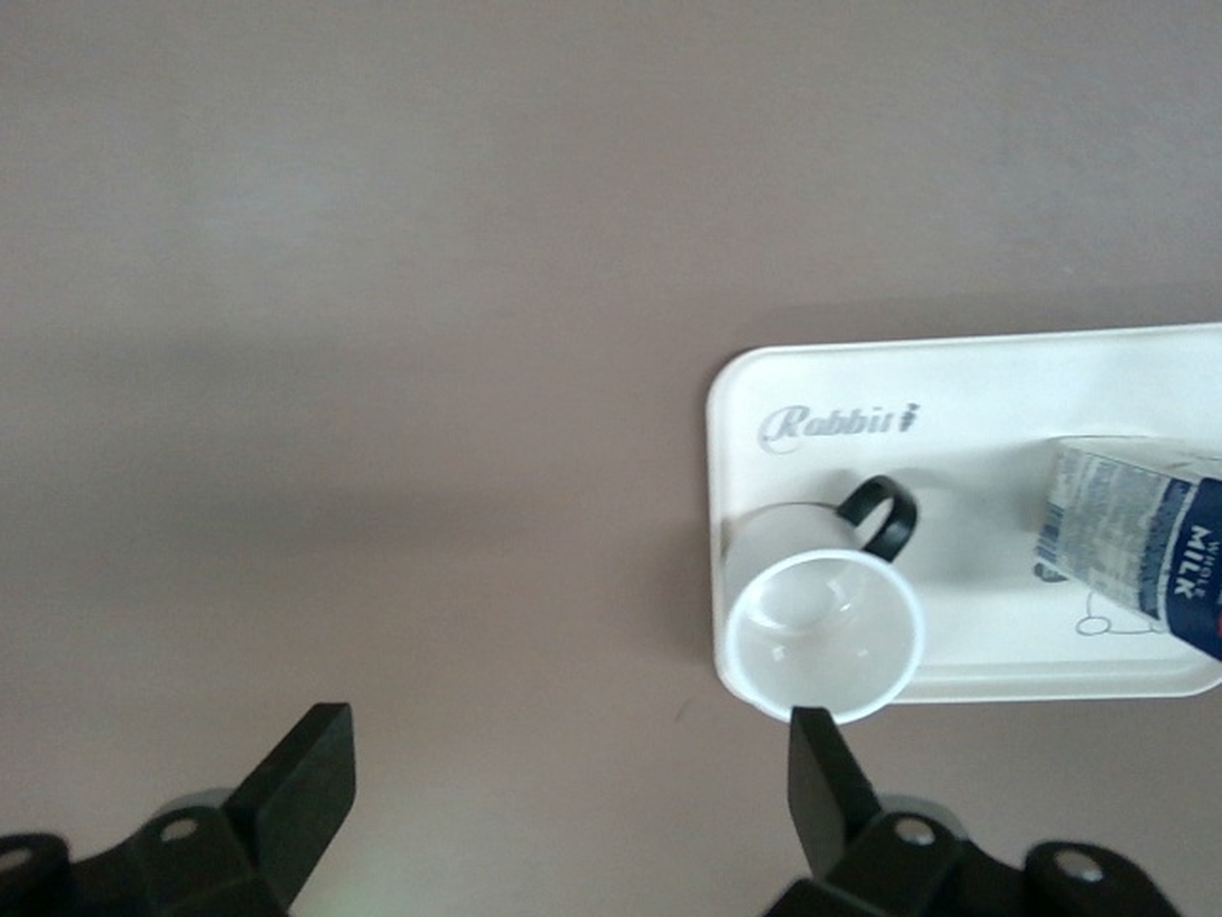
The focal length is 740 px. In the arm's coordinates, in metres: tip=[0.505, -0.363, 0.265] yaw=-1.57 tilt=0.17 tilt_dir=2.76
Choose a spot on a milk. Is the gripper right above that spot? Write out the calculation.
Milk: pixel (1144, 554)
Going straight down, the gripper lands at: (628, 460)
Offset right in the picture ≈ 0.232 m
Offset up in the picture ≈ -0.020 m
Picture right, in the arm's axes = (cos(yaw), sin(yaw)) = (cos(-1.57), sin(-1.57)) = (0.001, -1.000)
Picture up, in the arm's axes = (-sin(yaw), cos(yaw)) = (1.000, 0.001)
Move = offset right × picture right + offset up × picture up = 0.232 × (0.001, -1.000) + (-0.020) × (1.000, 0.001) = (-0.020, -0.232) m
Target = tip + move = (0.505, -0.363) + (-0.020, -0.232) = (0.485, -0.595) m
Distance to move = √((-0.020)² + (-0.232)²) = 0.233 m
Lined up (within 0.02 m)? 0.233 ≥ 0.02, so no
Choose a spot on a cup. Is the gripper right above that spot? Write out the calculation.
Cup: pixel (825, 637)
Going straight down, the gripper lands at: (628, 460)
Offset right in the picture ≈ 0.117 m
Offset up in the picture ≈ -0.107 m
Picture right, in the arm's axes = (cos(yaw), sin(yaw)) = (cos(-1.57), sin(-1.57)) = (0.001, -1.000)
Picture up, in the arm's axes = (-sin(yaw), cos(yaw)) = (1.000, 0.001)
Move = offset right × picture right + offset up × picture up = 0.117 × (0.001, -1.000) + (-0.107) × (1.000, 0.001) = (-0.107, -0.117) m
Target = tip + move = (0.505, -0.363) + (-0.107, -0.117) = (0.398, -0.480) m
Distance to move = √((-0.107)² + (-0.117)²) = 0.159 m
Lined up (within 0.02 m)? 0.159 ≥ 0.02, so no
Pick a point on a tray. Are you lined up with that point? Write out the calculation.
Tray: pixel (993, 409)
Going straight down, the gripper lands at: (628, 460)
Offset right in the picture ≈ 0.203 m
Offset up in the picture ≈ 0.029 m
Picture right, in the arm's axes = (cos(yaw), sin(yaw)) = (cos(-1.57), sin(-1.57)) = (0.001, -1.000)
Picture up, in the arm's axes = (-sin(yaw), cos(yaw)) = (1.000, 0.001)
Move = offset right × picture right + offset up × picture up = 0.203 × (0.001, -1.000) + 0.029 × (1.000, 0.001) = (0.029, -0.203) m
Target = tip + move = (0.505, -0.363) + (0.029, -0.203) = (0.534, -0.566) m
Distance to move = √(0.029² + (-0.203)²) = 0.205 m
Lined up (within 0.02 m)? 0.205 ≥ 0.02, so no
